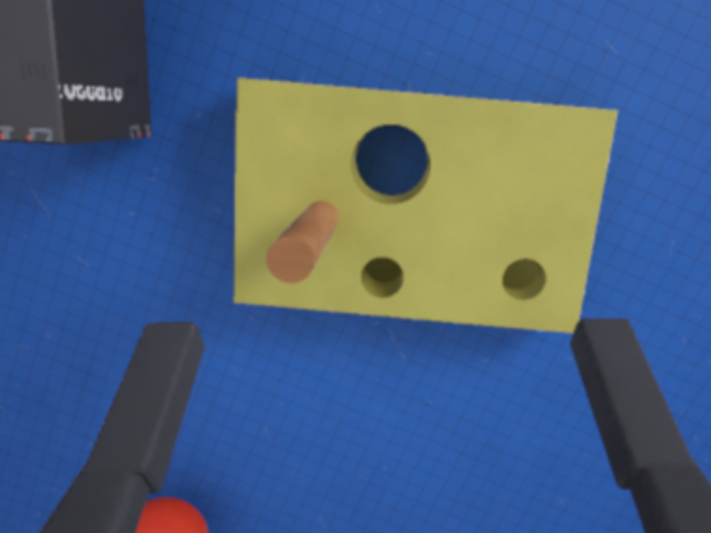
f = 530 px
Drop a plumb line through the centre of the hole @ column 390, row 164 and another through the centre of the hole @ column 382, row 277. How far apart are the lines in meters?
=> 0.04 m.
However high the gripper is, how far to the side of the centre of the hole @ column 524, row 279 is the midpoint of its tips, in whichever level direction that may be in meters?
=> 0.05 m.
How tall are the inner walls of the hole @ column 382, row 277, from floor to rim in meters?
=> 0.02 m.
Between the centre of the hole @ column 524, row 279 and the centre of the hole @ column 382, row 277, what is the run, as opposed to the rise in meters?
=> 0.05 m.
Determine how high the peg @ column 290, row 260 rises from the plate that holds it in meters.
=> 0.06 m.
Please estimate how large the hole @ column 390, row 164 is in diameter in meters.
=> 0.03 m.
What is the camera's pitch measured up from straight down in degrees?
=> 17 degrees.
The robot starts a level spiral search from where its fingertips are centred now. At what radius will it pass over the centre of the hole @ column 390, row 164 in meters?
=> 0.02 m.
